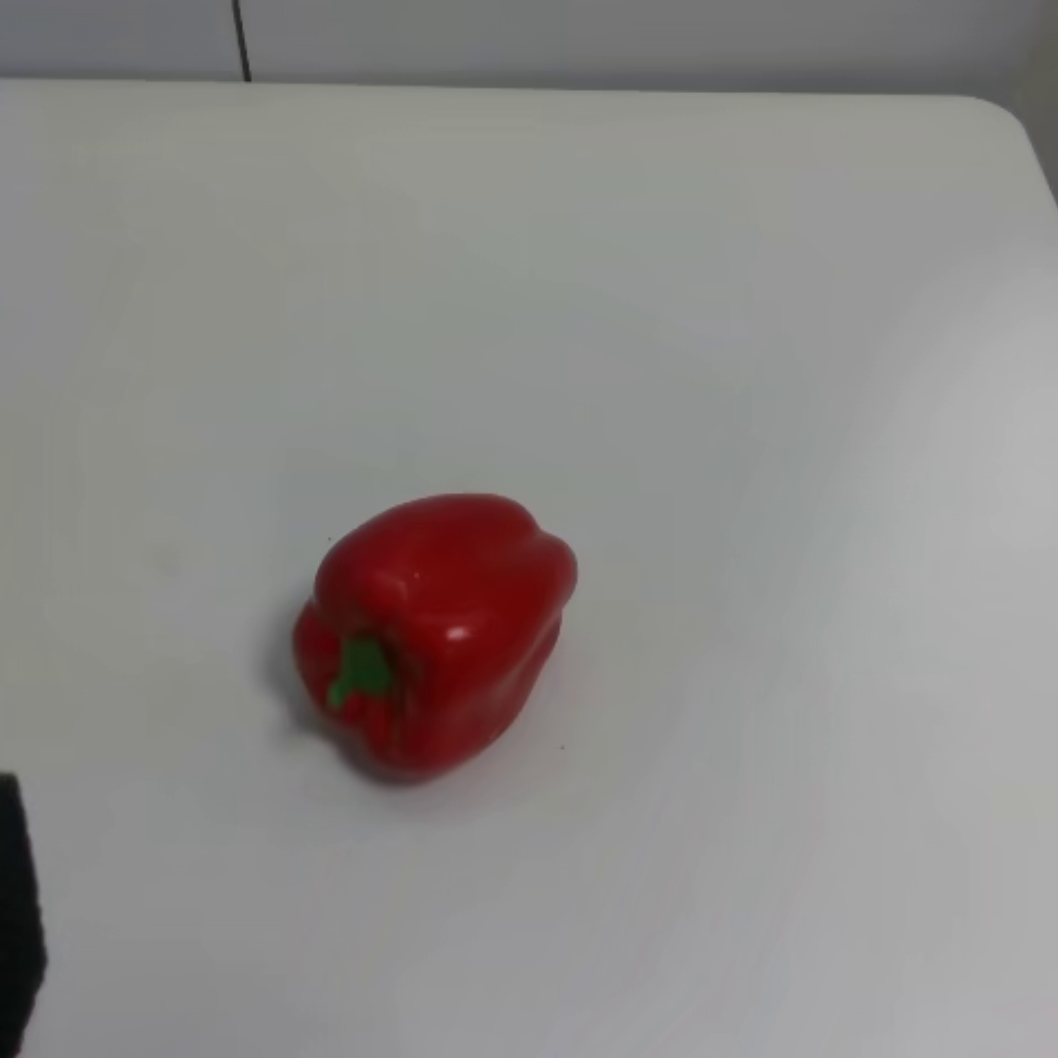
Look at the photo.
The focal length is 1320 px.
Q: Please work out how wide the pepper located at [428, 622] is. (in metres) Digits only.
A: 0.089
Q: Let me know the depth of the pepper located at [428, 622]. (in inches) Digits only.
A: 14.7
